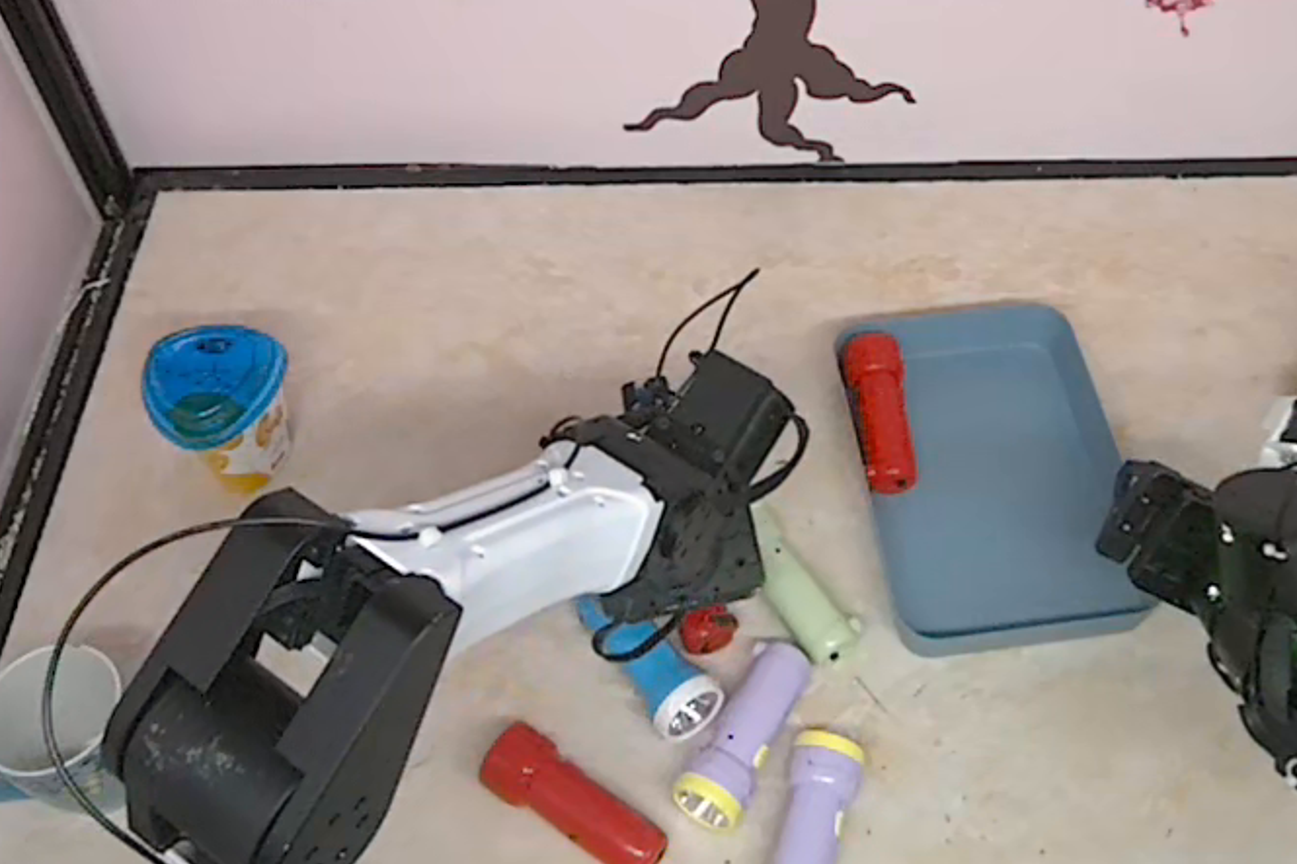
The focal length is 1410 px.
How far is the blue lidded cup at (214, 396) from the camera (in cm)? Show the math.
Real size ~ 10.5 cm
Opposite edges: (214, 320), (214, 471)
Apparent size = 471 - 320 = 151 px
Distance = focal length * real size / apparent size = 1410 * 10.5 / 151 = 98.0 cm
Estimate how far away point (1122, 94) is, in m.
1.235
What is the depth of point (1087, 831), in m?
0.876
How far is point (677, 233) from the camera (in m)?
1.205
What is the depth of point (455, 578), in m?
0.545
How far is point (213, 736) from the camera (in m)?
0.507
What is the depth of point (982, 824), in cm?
88.0
